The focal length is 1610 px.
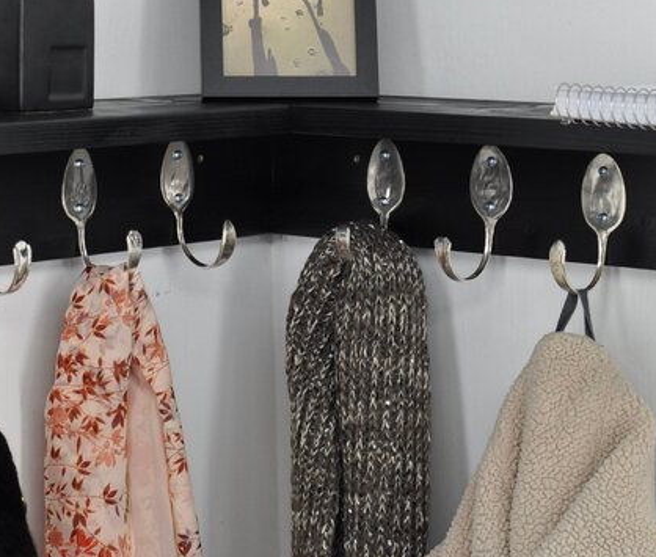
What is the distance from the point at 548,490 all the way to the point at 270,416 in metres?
0.43

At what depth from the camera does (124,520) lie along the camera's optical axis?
1.27m

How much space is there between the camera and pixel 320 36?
135 cm

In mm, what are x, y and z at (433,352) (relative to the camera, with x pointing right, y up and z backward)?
(91, -63, -1393)

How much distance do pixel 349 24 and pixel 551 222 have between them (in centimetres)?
25

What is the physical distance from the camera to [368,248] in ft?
4.31

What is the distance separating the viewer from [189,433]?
1447mm

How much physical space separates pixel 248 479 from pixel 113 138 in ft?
1.46

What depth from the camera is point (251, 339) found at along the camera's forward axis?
4.92 feet

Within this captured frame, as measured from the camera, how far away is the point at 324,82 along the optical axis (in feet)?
4.43

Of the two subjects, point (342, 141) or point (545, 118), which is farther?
point (342, 141)

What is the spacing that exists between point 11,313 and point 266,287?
290 millimetres

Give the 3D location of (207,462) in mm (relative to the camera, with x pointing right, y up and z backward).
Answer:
(-108, -165, -1466)

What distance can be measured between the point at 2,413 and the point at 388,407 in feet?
1.02

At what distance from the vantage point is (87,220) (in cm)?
130

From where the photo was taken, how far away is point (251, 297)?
58.8 inches

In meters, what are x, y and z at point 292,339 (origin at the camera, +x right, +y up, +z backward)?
(-0.03, -0.05, -1.36)

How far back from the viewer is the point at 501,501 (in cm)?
118
